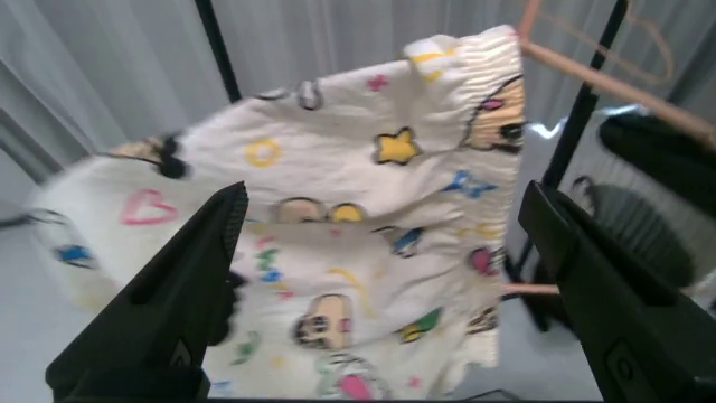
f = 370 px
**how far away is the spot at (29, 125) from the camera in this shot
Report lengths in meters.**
1.28 metres

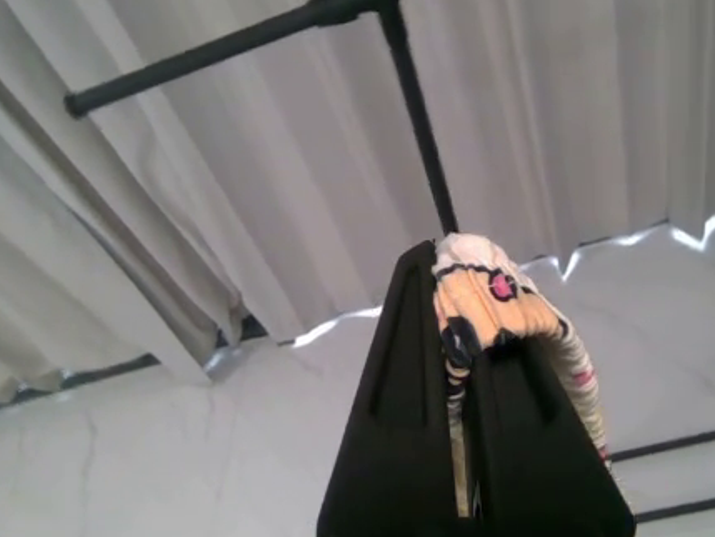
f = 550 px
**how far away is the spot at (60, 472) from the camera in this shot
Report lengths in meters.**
1.80 metres

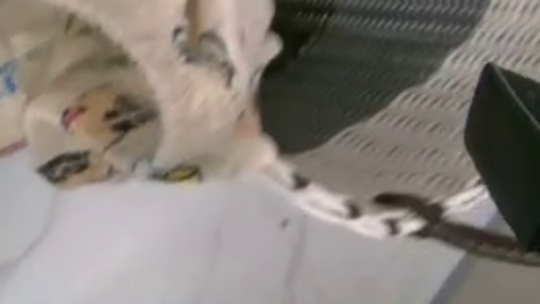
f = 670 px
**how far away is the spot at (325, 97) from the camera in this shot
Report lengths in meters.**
0.57 metres

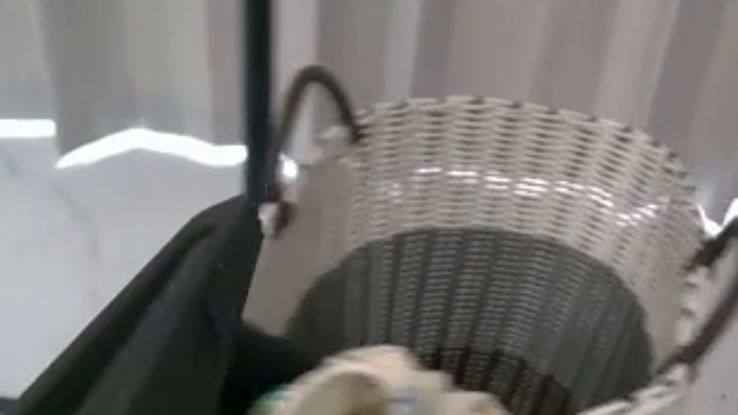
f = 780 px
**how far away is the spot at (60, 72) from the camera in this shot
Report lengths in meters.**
1.43 metres

